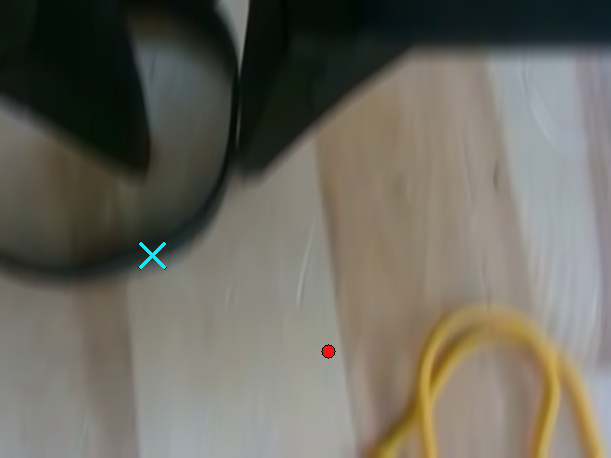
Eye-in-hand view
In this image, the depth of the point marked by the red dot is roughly 4 inches.
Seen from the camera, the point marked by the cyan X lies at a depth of 4 inches.
